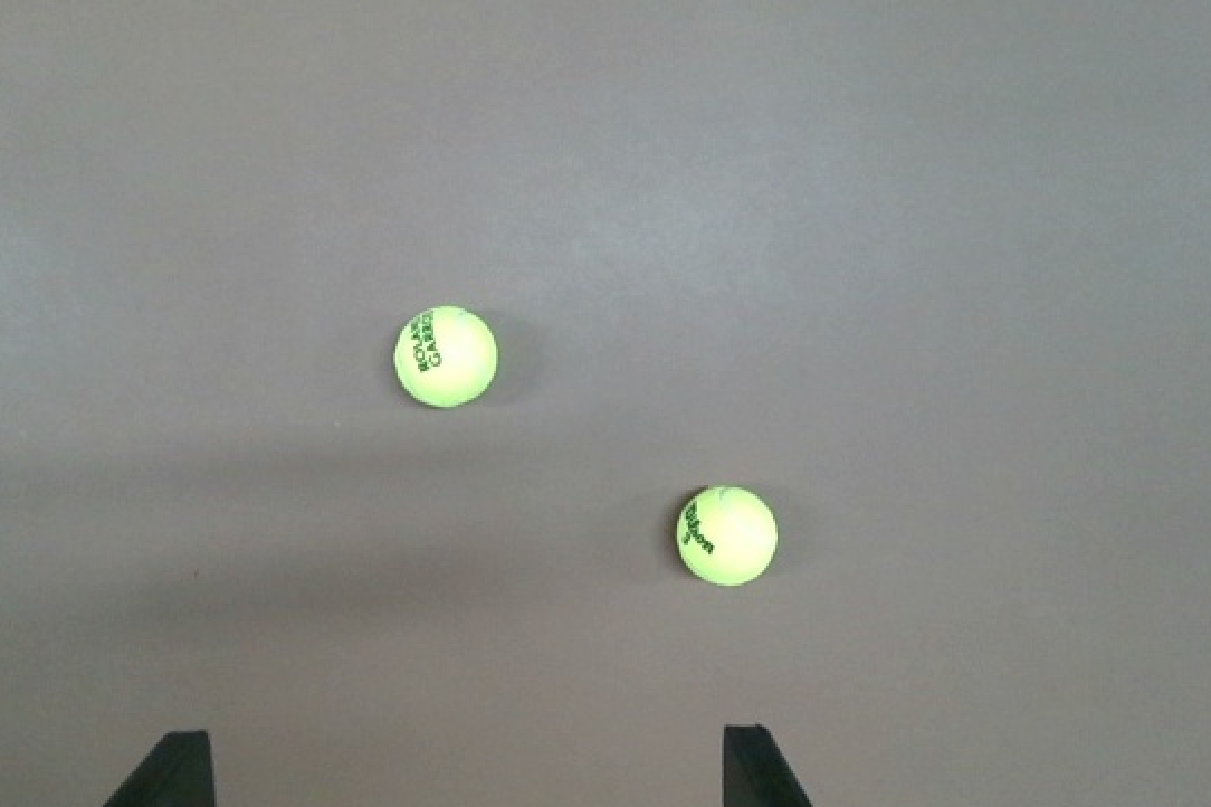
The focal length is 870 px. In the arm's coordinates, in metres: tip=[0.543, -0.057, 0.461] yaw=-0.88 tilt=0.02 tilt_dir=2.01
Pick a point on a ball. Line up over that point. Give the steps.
Ball: pixel (443, 356)
Spot straight below the gripper: (517, 439)
Error right in the image: about -0.046 m
Error up in the image: about 0.062 m
Image right, in the arm's axes = (cos(yaw), sin(yaw)) = (cos(-0.88), sin(-0.88)) = (0.637, -0.771)
Image up, in the arm's axes = (-sin(yaw), cos(yaw)) = (0.771, 0.637)
Move = error right * image right + error up * image up = -0.046 * (0.637, -0.771) + 0.062 * (0.771, 0.637) = (0.019, 0.075) m
Goal = tip + move = (0.543, -0.057) + (0.019, 0.075) = (0.562, 0.018) m
Distance to move = sqrt(0.019^2 + 0.075^2) = 0.077 m
Already lined up (within 0.02 m)? 0.077 >= 0.02, so no
